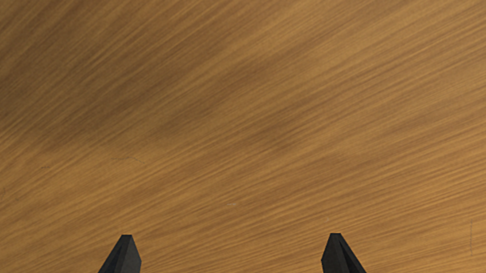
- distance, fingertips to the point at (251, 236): 3.4in.
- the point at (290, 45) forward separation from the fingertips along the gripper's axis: 1.9in.
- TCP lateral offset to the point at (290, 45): 0.8in right.
